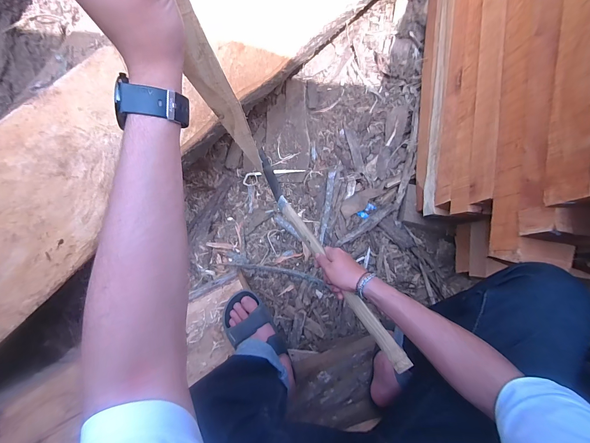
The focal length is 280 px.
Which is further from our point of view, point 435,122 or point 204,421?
point 435,122

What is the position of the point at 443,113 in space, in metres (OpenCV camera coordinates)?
(0.415, -0.301, 0.786)

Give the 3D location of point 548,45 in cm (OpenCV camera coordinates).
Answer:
(43.9, -30.5, 48.6)

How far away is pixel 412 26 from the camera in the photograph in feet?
3.28

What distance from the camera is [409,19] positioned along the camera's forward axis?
1.01m

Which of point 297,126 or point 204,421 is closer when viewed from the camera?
point 204,421

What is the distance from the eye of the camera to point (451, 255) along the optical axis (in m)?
0.92

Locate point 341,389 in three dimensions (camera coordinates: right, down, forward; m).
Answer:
(0.125, 0.455, 0.759)

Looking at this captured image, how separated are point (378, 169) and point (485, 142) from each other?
364 mm

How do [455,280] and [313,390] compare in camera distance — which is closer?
[313,390]

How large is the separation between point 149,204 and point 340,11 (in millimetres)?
837

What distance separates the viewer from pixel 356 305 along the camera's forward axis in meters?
0.51

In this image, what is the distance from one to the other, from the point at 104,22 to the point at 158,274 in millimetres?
195

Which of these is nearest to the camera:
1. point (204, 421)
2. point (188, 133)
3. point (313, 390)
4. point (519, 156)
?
point (204, 421)

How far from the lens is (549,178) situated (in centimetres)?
41.9

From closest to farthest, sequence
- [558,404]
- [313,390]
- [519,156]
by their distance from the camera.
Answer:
[558,404], [519,156], [313,390]

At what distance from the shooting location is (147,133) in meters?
0.23

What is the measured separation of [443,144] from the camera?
0.76 metres

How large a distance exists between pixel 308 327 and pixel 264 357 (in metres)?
0.40

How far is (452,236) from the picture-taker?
0.89 meters

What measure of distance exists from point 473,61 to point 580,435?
75.3cm

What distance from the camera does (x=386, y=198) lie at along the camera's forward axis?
0.93 metres

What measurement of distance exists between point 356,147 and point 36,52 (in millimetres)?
1102
